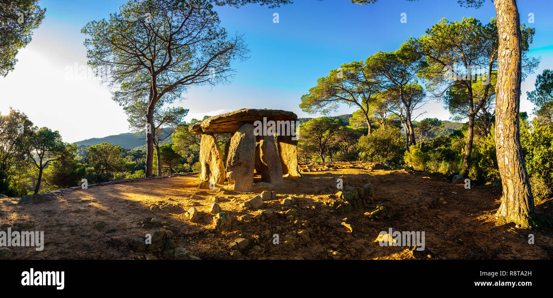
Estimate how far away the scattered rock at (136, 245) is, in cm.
318.9
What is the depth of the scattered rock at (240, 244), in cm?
336.3
